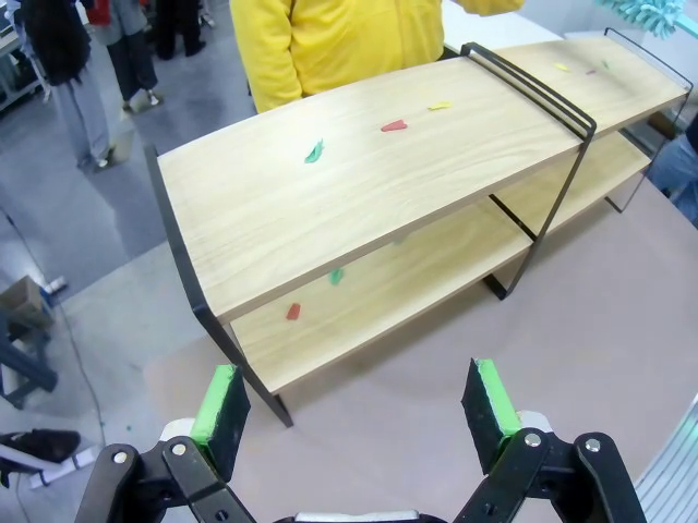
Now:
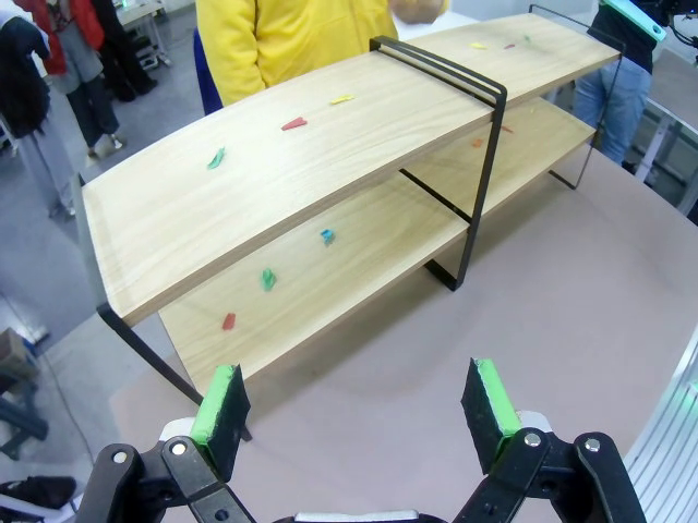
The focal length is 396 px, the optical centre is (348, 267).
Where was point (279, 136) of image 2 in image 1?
[380, 137]
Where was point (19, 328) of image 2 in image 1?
[36, 276]
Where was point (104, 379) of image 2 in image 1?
[120, 336]
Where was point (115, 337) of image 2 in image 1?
[135, 295]
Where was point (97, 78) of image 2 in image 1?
[140, 33]
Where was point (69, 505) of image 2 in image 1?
[70, 459]
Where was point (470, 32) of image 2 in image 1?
[555, 50]
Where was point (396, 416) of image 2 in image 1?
[436, 416]
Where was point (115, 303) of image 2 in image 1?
[209, 297]
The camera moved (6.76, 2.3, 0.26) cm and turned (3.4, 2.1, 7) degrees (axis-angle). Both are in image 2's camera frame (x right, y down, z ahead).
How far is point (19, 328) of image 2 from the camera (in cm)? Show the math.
Same point in image 1: (36, 276)
Lens distortion: too large to triangulate
Depth by eye ~ 163.0 cm
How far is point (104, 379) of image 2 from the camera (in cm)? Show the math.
Same point in image 1: (120, 336)
Lens distortion: too large to triangulate
Depth by eye ~ 149.0 cm
